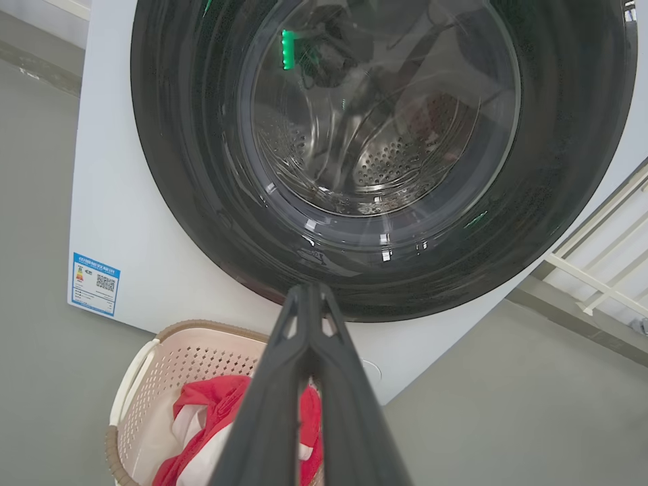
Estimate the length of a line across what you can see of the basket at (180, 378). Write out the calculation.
Actual size ≈ 19.5 cm
Endpoints: (107, 459), (228, 326)
Size in the image = √((228 − 107)² + (459 − 326)²) = 180 px
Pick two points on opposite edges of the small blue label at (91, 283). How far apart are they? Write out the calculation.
Actual size ≈ 6.7 cm
Endpoints: (71, 277), (117, 292)
Size in the image = √((117 − 71)² + (292 − 277)²) = 48 px
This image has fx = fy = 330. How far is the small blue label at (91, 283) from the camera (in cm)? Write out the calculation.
Distance from the camera = focal length × actual size / size in the image = 330 × 6.7 / 48 = 46.1 cm
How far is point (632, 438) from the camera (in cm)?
94.0
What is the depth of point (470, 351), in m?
0.907
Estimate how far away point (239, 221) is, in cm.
37.3
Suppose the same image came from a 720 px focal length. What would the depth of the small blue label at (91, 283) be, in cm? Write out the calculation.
Distance from the camera = focal length × actual size / size in the image = 720 × 6.7 / 48 = 100.5 cm
